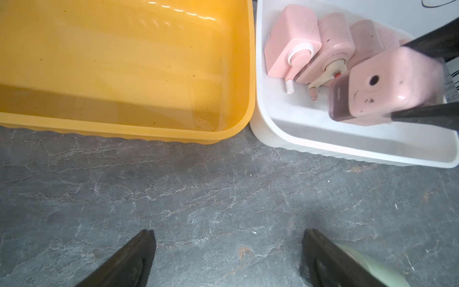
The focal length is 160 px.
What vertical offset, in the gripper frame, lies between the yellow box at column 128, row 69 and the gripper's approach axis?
0.075 m up

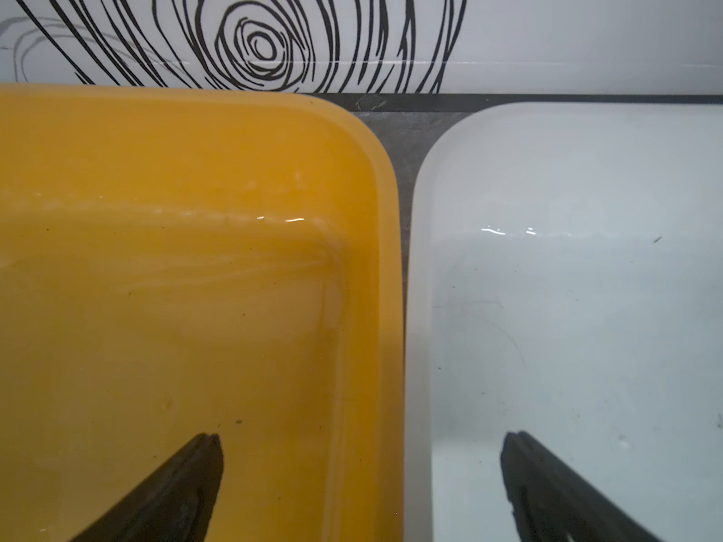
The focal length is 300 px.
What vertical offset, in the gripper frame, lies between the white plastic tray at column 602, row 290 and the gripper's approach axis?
0.004 m up

